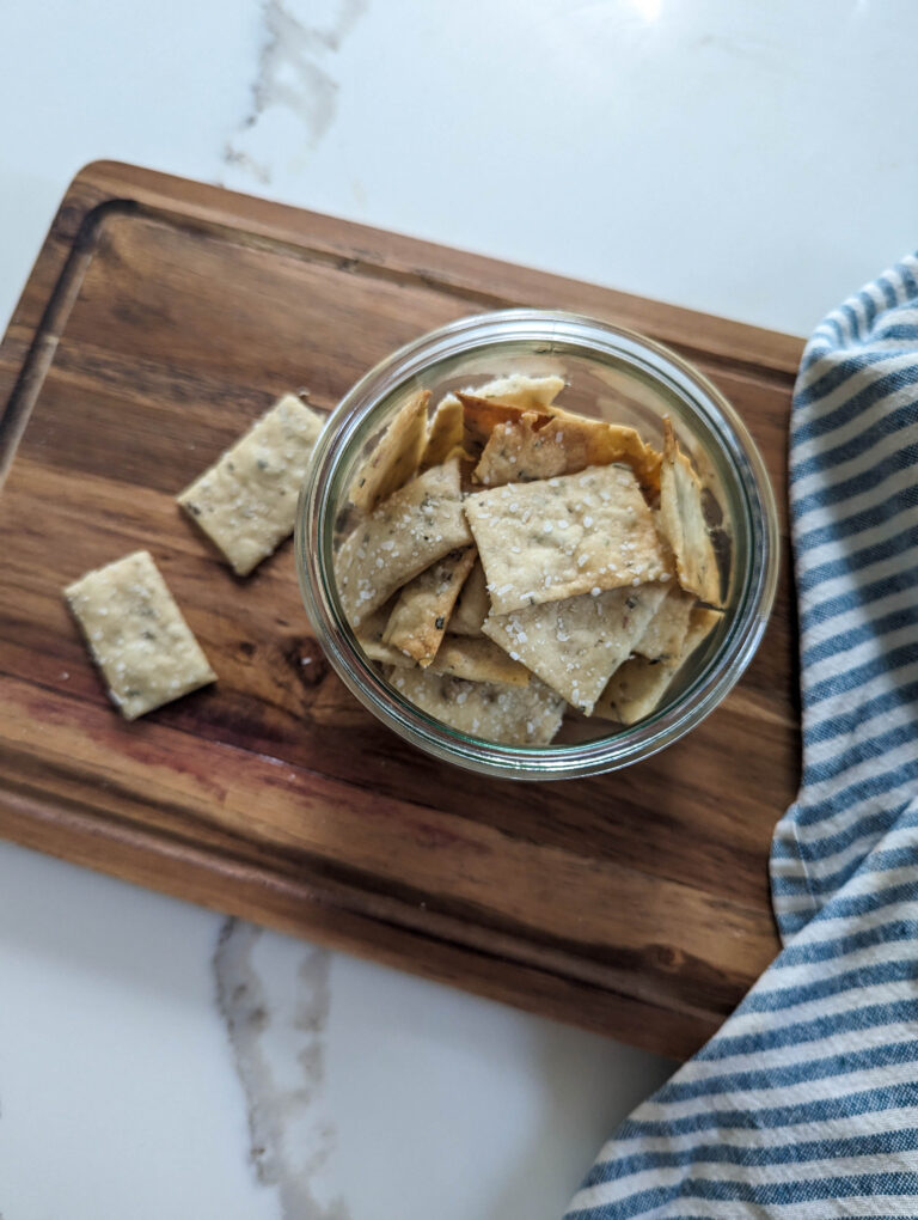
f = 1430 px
The estimate for the length of the sourdough herb cracker at (565, 537) is 4cm.
In reality, the clear glass jar at (599, 394) is 11cm wide.
Judging by eye, the sourdough herb cracker at (565, 537) is 33cm from the camera.
Width-wise, the pile of crackers at (526, 561) comes in at 9cm.
